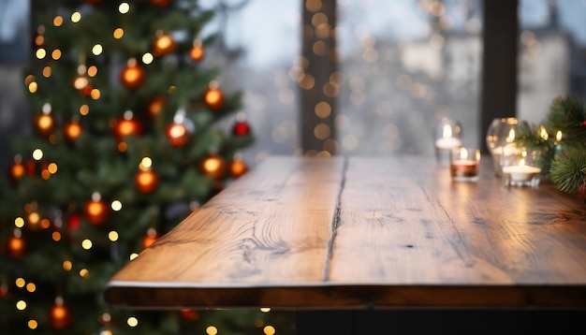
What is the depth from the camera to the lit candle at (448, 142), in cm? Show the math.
Edge pixels: (435, 143), (461, 142)
True size across the line of sight ~ 7.9 cm
Apparent size = sqrt((461 - 435)**2 + (143 - 142)**2) = 26 px
Focal length ~ 760 px
Depth = focal length * true size / apparent size = 760 * 7.9 / 26 = 230.9 cm
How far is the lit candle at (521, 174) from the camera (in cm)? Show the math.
Edge pixels: (502, 171), (540, 171)
True size across the line of sight ~ 8.8 cm
Apparent size = 540 - 502 = 38 px
Depth = focal length * true size / apparent size = 760 * 8.8 / 38 = 176.0 cm
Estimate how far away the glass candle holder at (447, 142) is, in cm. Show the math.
Edge pixels: (447, 117), (447, 166)
True size across the line of sight ~ 14.6 cm
Apparent size = 166 - 117 = 49 px
Depth = focal length * true size / apparent size = 760 * 14.6 / 49 = 226.4 cm
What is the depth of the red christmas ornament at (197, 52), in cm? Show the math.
Edge pixels: (196, 45), (196, 61)
True size across the line of sight ~ 6.5 cm
Apparent size = 61 - 45 = 16 px
Depth = focal length * true size / apparent size = 760 * 6.5 / 16 = 308.8 cm
